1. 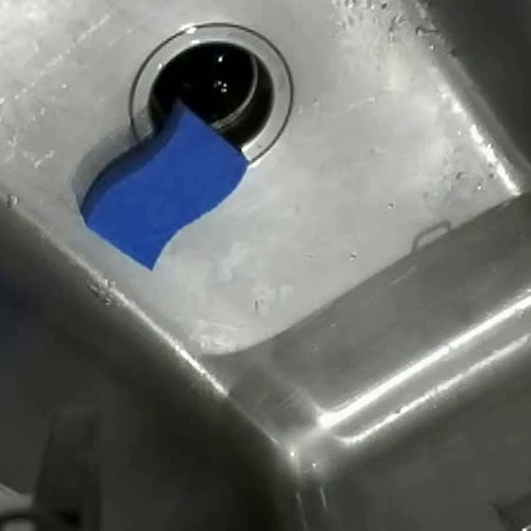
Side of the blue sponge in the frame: left.
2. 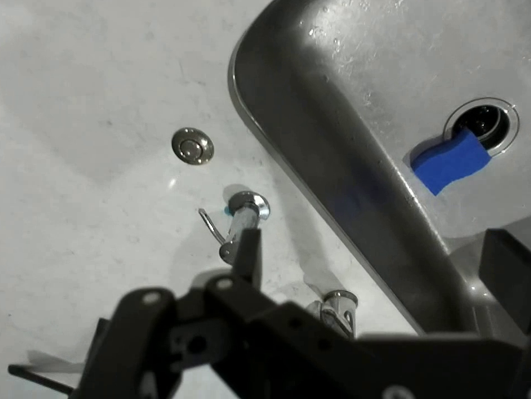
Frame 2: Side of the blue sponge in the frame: right.
